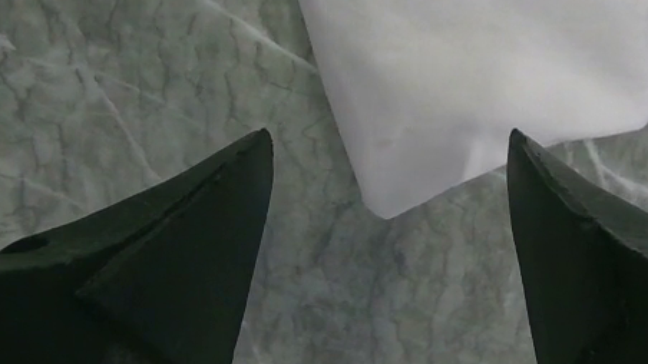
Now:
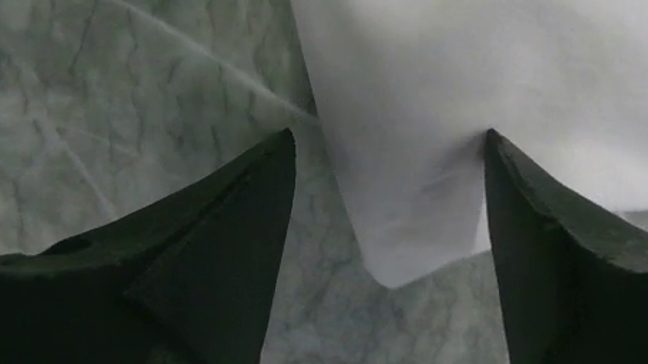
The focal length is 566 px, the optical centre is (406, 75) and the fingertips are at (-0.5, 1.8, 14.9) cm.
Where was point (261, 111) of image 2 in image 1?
[267, 59]
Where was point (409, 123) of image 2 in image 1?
[394, 64]
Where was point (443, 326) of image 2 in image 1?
[441, 272]
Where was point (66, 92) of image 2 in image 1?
[104, 44]
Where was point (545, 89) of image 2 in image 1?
[507, 23]
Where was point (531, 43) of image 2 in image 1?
out of view
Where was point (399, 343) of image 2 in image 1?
[401, 289]
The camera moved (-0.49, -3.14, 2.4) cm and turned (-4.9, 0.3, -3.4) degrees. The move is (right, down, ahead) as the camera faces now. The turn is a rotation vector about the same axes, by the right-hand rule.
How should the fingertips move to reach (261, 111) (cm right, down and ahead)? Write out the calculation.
In image 1: (267, 59)
Lens distortion: small
With the camera's turn undone = (267, 59) rotated by (4.9, -0.3, 3.4) degrees = (266, 2)
Shift in y = 2 - 111 = -109 px
Pixels from centre = 2 - 75 = -73 px
Depth = (focal length * move down - pixels from centre * move ahead) / shift = (566 * (-3.14) - (-73) * 2.4) / (-109) = (-1777.24 - (-175.2)) / (-109) = -1602.04 / (-109) = 14.7 cm
Right of the camera = (x - centre x) * depth / focal length = (261 - 406) * 14.7 / 566 = -3.8 cm
Down from the camera = (y - centre y) * depth / focal length = (111 - 75) * 14.7 / 566 = 0.9 cm
Offset = (right, down, depth) - fingertips = (-3.8, 0.9, 14.7) - (-0.5, 1.8, 14.9) = (-3.3, -0.9, -0.2) cm
Would closing now pinch that exact spot? maybe
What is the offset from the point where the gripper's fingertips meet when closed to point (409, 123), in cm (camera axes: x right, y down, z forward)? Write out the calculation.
In image 1: (394, 64)
Lens distortion: small
With the camera's turn undone = (394, 64) rotated by (4.9, -0.3, 3.4) degrees = (393, 15)
Shift in y = 15 - 123 = -108 px
Pixels from centre = 15 - 75 = -60 px
Depth = (focal length * move down - pixels from centre * move ahead) / shift = (566 * (-3.14) - (-60) * 2.4) / (-108) = (-1777.24 - (-144)) / (-108) = -1633.24 / (-108) = 15.1 cm
Right of the camera = (x - centre x) * depth / focal length = (409 - 406) * 15.1 / 566 = 0.1 cm
Down from the camera = (y - centre y) * depth / focal length = (123 - 75) * 15.1 / 566 = 1.3 cm
Offset = (right, down, depth) - fingertips = (0.1, 1.3, 15.1) - (-0.5, 1.8, 14.9) = (0.6, -0.5, 0.2) cm
Would closing now pinch that exact spot? maybe
